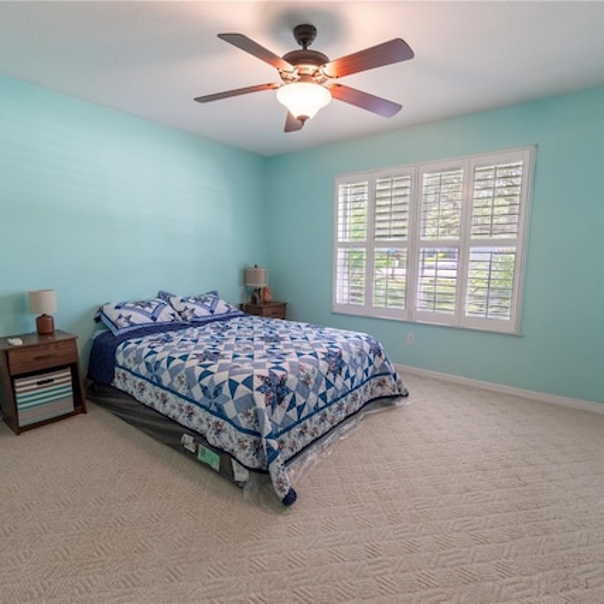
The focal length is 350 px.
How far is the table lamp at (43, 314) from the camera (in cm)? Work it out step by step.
Edges: (41, 289), (45, 335)
Physical size ~ 35.2 cm
Apparent size = sqrt((45 - 41)**2 + (335 - 289)**2) = 46 px
Depth = focal length * physical size / apparent size = 350 * 35.2 / 46 = 267.8 cm
